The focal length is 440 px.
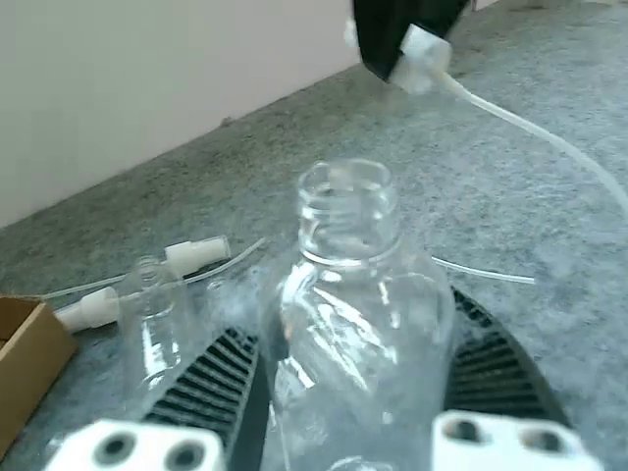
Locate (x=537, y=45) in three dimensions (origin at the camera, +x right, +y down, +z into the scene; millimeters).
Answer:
(247, -208, 489)

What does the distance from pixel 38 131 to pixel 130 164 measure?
8.3 centimetres

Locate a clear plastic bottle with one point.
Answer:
[348,294]

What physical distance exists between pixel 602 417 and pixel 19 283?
0.383 meters

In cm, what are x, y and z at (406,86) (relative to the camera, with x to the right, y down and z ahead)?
(3.6, -5.7, 17.3)

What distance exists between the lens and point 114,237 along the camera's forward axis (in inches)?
14.22

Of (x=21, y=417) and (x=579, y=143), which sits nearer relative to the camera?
(x=21, y=417)

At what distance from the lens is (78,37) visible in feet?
1.227

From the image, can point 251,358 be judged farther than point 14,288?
No

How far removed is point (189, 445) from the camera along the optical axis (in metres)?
0.075

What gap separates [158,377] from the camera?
24.9 cm

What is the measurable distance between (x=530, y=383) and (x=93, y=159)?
0.436 metres

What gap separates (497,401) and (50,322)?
0.825 feet

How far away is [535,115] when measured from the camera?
383 mm

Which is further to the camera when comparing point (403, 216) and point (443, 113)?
point (443, 113)

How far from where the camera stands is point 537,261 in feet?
0.854

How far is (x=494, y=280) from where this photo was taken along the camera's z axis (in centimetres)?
25.6

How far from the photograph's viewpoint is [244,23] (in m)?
0.449
